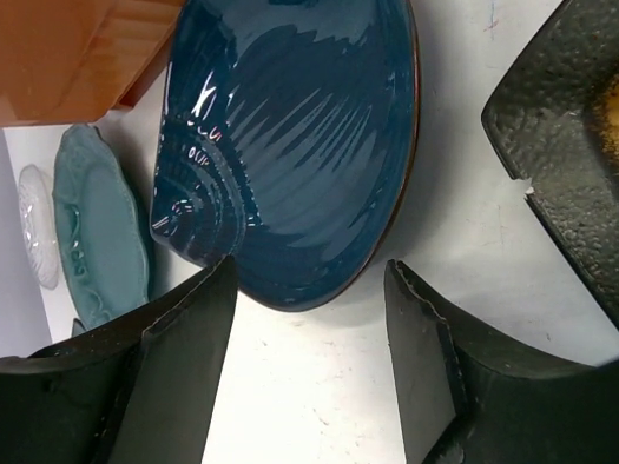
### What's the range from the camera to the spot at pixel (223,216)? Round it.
26 cm.

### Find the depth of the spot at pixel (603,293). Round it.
Looks like 12 cm.

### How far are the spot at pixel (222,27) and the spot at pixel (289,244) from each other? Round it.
Looks like 11 cm.

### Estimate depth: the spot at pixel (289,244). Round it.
It's roughly 22 cm from the lens.

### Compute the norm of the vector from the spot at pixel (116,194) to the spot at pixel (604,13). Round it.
Around 36 cm, point to point.

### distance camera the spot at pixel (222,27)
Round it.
I'd say 22 cm.

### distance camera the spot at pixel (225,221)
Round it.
Approximately 25 cm.

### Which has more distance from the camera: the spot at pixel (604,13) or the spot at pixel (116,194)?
The spot at pixel (116,194) is the farther one.

